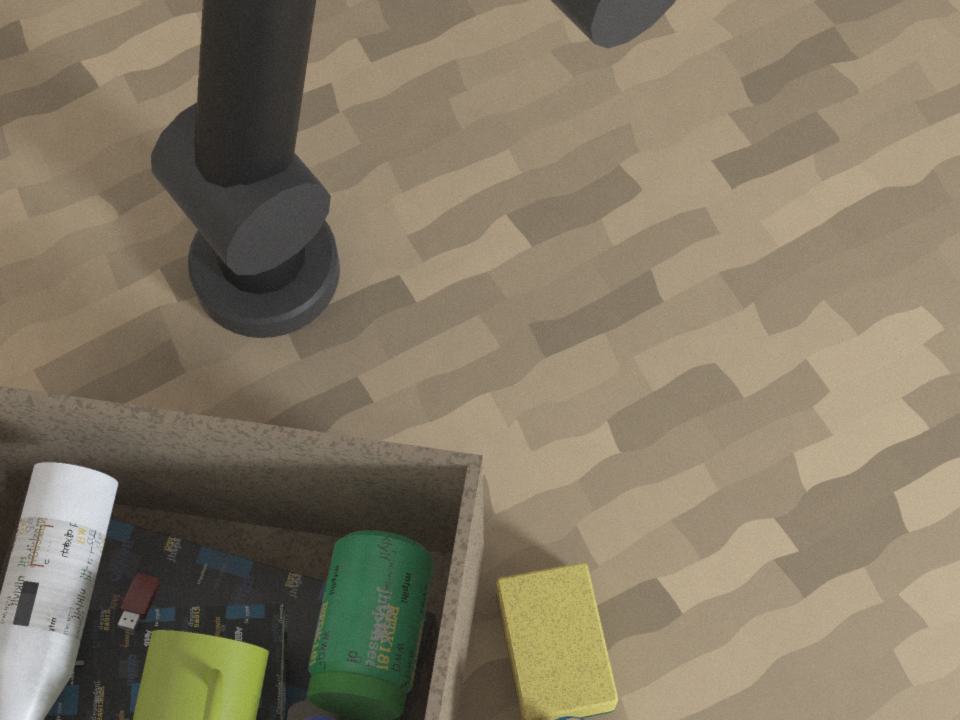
How much distance lies between the sponge @ (556, 644) and the USB stick @ (138, 601), point to point?
32.2 centimeters
What's the as-the-crow-flies distance from the jar @ (370, 625) to the spot at (537, 574)?
20.9 centimeters
the jar @ (370, 625) further than 50 centimeters from cam
yep
The spot at (446, 612) or the sponge @ (556, 644), farther from camera?
the sponge @ (556, 644)
If you stretched a string from the spot at (11, 382) straight to the spot at (194, 45), how long would it be?
38.2 centimeters
What's the camera depth reading for the USB stick @ (138, 601)?
105.2 centimeters
Would you say the spot at (922, 367) lies more than 300 centimeters from where the camera is?
nope
